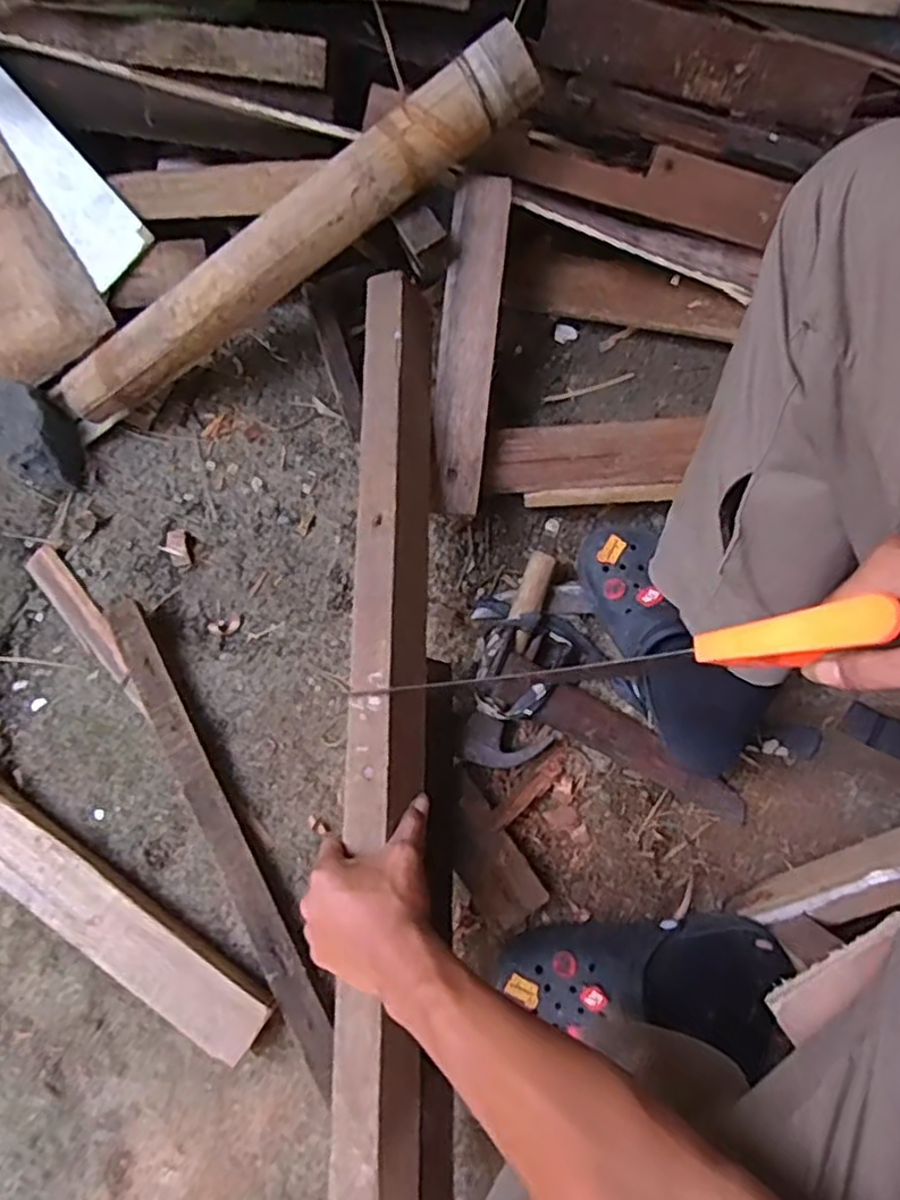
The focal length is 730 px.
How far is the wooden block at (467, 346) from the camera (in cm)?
69.0
